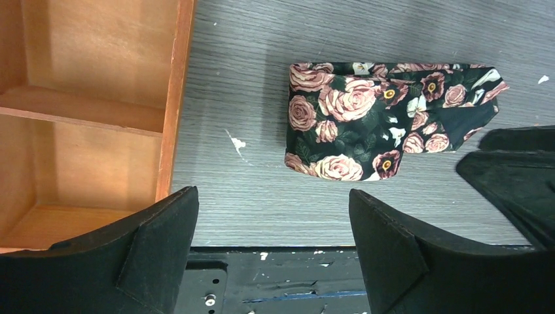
Input: Does the fabric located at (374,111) appear on the left or right relative to the tool tip?
Output: Right
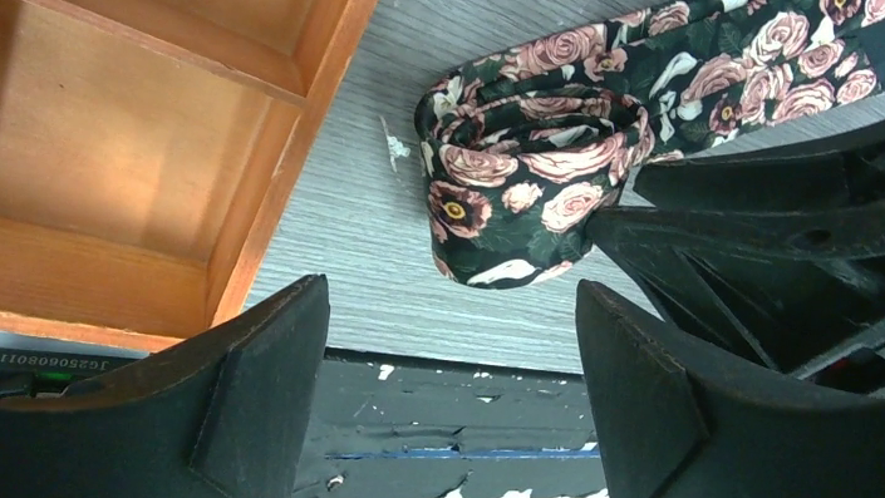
Input: Does the fabric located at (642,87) appear on the left or right relative to the tool tip?
Output: Right
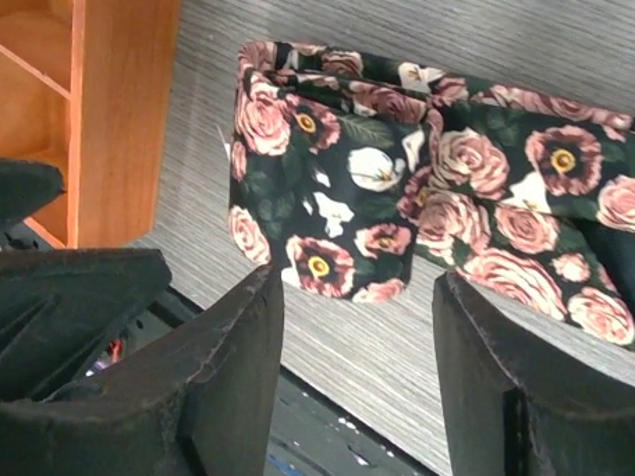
Input: Does the fabric located at (620,217) appear on the left or right relative to the tool tip?
Output: Right
